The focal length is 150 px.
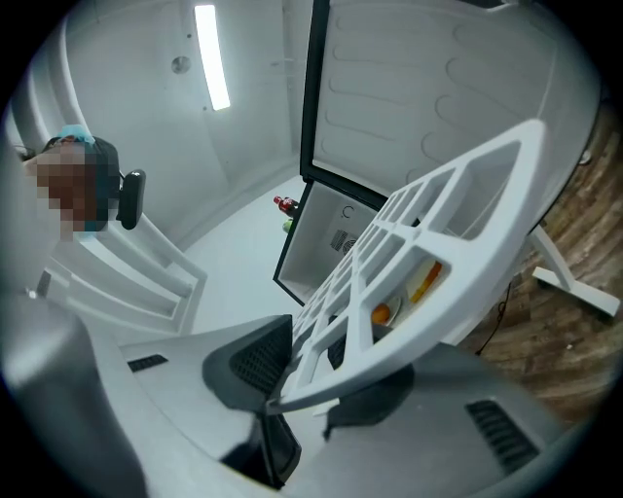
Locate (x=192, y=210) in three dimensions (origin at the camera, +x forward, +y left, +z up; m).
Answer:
(1.651, 1.672, 0.498)

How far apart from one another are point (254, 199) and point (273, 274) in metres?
1.13

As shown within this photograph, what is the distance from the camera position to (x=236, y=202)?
1774 millimetres

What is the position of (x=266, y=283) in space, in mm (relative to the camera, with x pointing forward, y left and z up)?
(1067, 361, -281)

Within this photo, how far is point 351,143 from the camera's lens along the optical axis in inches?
8.72

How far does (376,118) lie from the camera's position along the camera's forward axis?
6.74 inches

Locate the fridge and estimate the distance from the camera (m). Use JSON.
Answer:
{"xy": [336, 237], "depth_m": 0.584}

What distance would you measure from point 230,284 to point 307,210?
101.0cm

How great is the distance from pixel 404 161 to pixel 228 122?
2277 mm

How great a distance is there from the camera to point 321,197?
0.43 m

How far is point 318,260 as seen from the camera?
647 millimetres

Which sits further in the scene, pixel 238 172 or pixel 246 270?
pixel 238 172

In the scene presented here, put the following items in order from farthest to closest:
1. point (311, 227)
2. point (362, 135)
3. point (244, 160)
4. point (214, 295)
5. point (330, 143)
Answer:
point (244, 160), point (214, 295), point (311, 227), point (330, 143), point (362, 135)

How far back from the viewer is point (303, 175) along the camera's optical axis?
0.33 meters

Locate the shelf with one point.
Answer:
[457, 281]

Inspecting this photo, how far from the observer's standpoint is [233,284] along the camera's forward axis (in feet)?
3.50

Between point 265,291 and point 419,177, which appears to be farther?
point 265,291

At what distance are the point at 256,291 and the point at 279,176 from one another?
178.9cm

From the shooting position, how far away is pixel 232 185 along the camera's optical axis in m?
2.01
